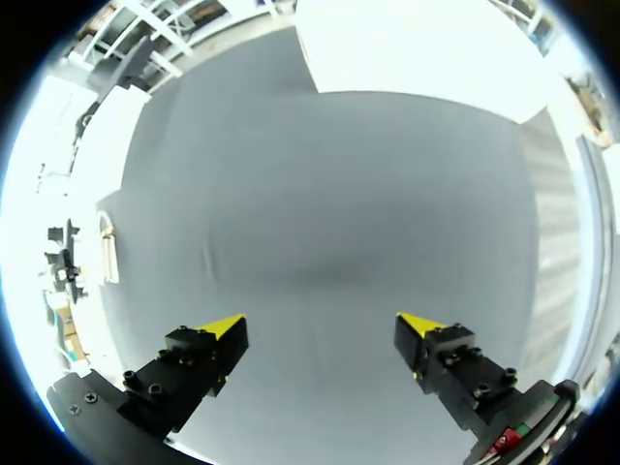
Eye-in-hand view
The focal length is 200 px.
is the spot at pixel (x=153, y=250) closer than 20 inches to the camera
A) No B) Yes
B

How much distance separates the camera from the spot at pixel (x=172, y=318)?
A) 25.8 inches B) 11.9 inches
B

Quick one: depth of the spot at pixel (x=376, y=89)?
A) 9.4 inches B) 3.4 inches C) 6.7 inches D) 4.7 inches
A

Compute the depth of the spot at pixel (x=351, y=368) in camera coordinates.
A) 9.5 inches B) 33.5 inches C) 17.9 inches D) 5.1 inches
A

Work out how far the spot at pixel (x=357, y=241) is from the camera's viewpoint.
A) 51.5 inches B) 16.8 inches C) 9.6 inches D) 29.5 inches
C

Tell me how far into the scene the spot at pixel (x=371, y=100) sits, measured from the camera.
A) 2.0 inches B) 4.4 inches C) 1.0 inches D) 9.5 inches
D

